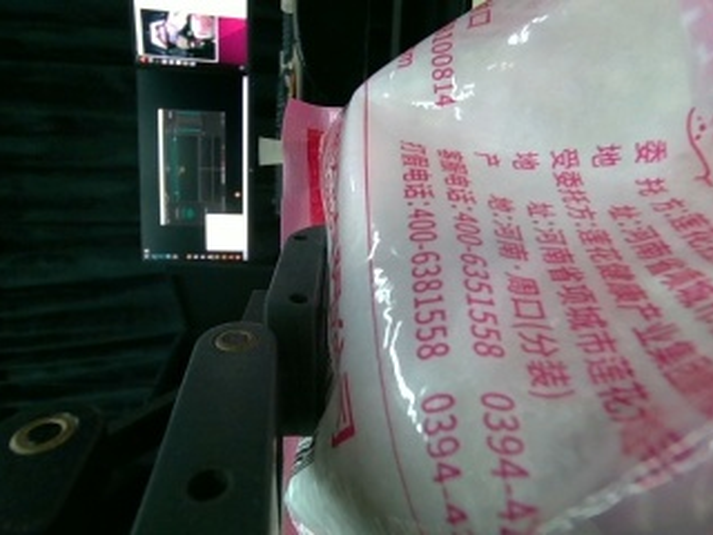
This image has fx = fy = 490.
Q: Using depth, how far is point [377, 495] from point [359, 159]? Tell me briefly.
A: Close to 0.06m.
Q: Measure how far point [47, 266] and point [482, 228] are from each other. Tell me briefly.
A: ~2.68m
Q: Point [1, 101] closer than 1.4m to the lens?
A: No.
Q: What depth does the camera see point [482, 228] at? Tell me briefly.
A: Around 0.09m.
Q: Give the depth of point [377, 495] relative to the camera. Tell me briefly.
A: About 0.07m from the camera.
Q: Estimate depth: point [47, 266]. Tell me briefly.
A: Close to 2.31m.
